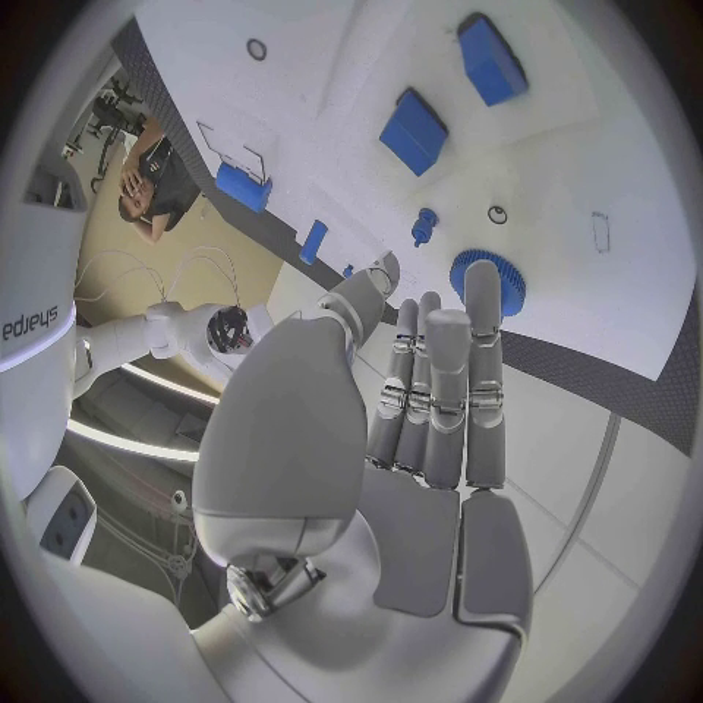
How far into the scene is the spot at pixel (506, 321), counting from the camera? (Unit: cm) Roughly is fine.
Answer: 16 cm
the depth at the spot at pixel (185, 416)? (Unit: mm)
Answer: 2856 mm
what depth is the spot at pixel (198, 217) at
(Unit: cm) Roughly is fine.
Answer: 151 cm
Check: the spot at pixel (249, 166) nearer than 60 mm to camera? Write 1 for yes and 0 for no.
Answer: 0
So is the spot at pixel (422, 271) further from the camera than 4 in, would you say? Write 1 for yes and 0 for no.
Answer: 1
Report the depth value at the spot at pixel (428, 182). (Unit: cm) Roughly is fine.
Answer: 9 cm
